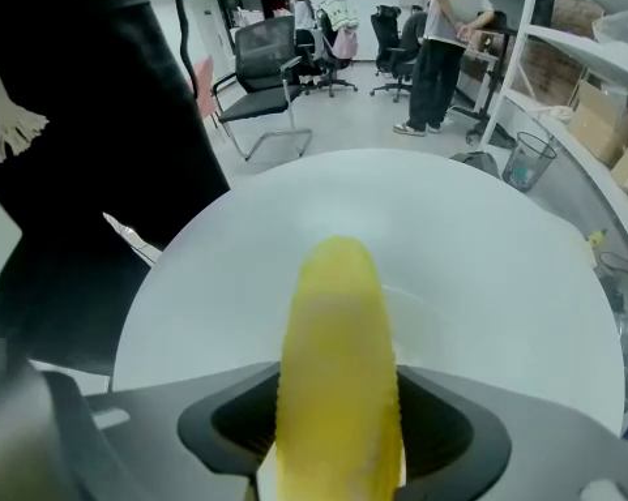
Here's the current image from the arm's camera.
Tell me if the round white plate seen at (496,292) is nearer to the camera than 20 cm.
Yes.

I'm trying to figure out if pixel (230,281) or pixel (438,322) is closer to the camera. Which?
Pixel (438,322).

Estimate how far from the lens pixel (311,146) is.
147.3 cm.

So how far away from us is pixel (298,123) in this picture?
177.3 cm.

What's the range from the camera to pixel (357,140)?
143.9 cm.

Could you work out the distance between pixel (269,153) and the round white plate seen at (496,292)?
170.2 cm.

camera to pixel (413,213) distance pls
16.2 cm.

